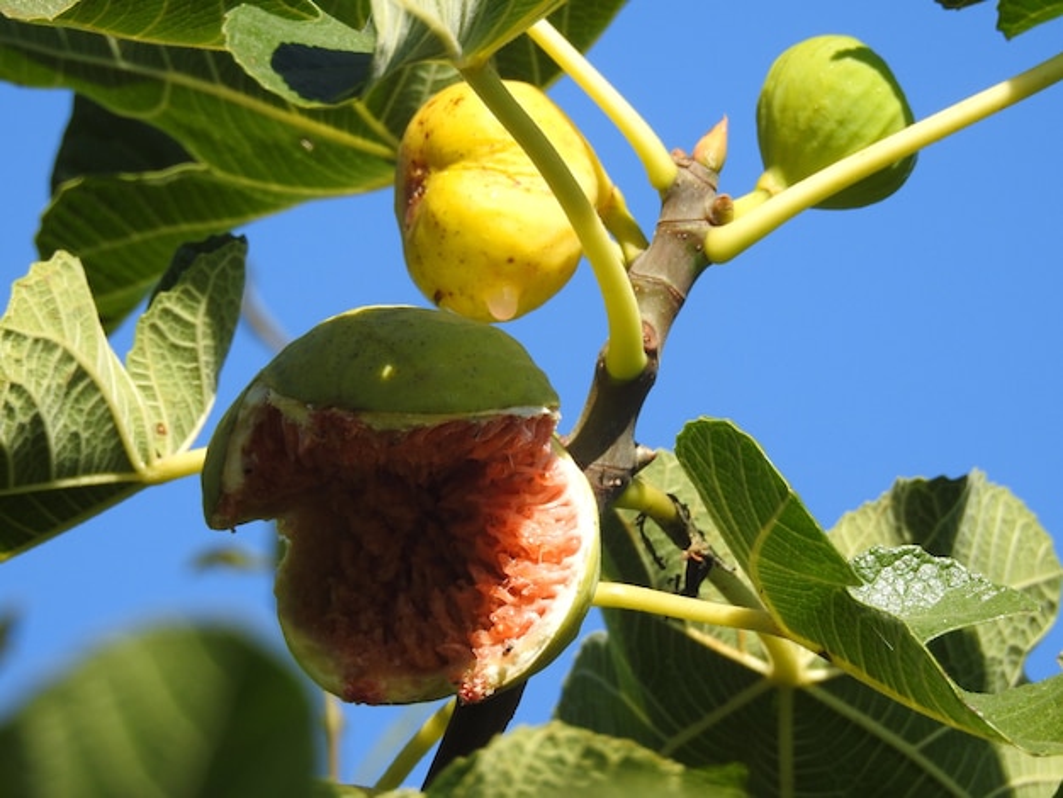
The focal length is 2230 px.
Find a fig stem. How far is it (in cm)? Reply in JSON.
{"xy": [581, 223], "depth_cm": 33.2}
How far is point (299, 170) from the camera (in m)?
0.464
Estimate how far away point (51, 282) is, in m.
0.384
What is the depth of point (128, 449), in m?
0.395
